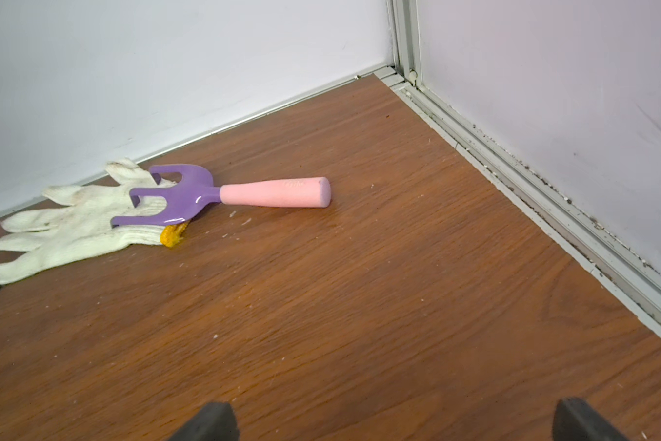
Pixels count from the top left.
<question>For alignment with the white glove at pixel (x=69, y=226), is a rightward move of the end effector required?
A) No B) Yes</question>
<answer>A</answer>
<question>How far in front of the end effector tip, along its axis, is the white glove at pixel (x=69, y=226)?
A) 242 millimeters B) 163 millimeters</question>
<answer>A</answer>
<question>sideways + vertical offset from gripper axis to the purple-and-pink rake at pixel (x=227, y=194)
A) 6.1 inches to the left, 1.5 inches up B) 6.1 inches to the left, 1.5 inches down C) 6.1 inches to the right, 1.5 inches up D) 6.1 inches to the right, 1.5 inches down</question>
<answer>B</answer>
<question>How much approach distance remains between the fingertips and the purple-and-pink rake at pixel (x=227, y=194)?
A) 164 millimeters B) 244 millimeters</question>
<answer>B</answer>
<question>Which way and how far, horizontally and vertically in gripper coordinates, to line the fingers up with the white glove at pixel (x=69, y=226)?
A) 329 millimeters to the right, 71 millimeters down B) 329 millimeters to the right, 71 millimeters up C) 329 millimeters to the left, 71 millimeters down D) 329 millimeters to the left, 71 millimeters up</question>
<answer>C</answer>
